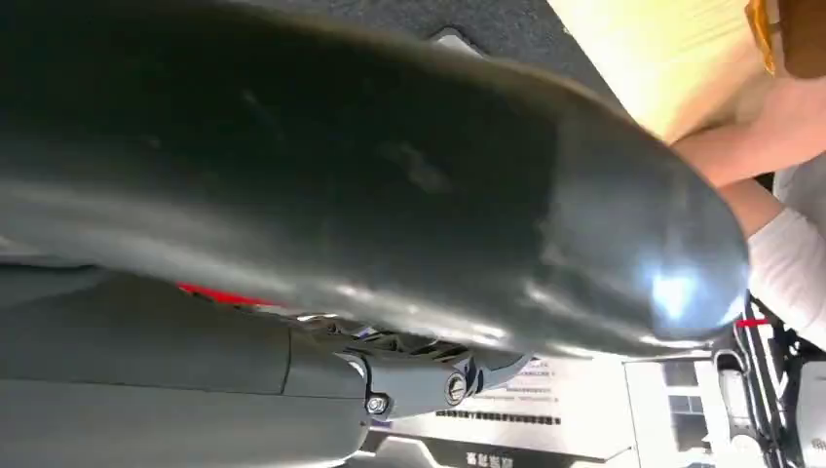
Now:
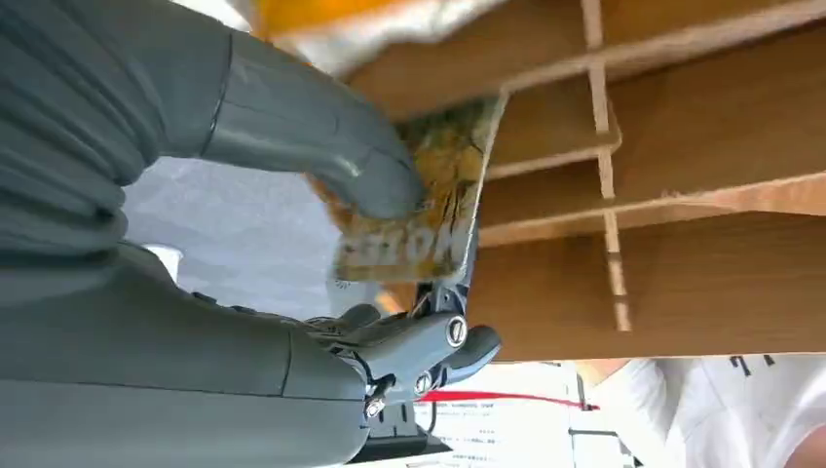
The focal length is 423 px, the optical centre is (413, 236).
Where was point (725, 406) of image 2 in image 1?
out of view
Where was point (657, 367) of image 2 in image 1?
[807, 223]
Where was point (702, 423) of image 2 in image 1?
out of view
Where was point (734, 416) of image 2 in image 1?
out of view
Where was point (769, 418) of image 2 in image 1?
out of view
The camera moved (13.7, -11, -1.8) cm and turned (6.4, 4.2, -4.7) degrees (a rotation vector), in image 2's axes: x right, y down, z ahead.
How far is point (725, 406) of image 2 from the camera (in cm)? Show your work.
In image 1: out of view, so can't triangulate
Depth by eye ≈ 59.6 cm
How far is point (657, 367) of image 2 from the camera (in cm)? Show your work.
In image 1: (807, 223)
Lens distortion: small
Without the rotation = (807, 223) rotated by (-6.4, -4.2, 4.7) degrees = (753, 299)
Disparity in x = 753 - 657 = 96 px
Pixels from centre = 753 - 413 = 340 px
Depth = (focal length · move right - pixels from centre · move ahead) / disparity = (423 · 13.7 - 340 · (-1.8)) / 96 = (5795.1 - (-612)) / 96 = 6407.1 / 96 = 66.7 cm
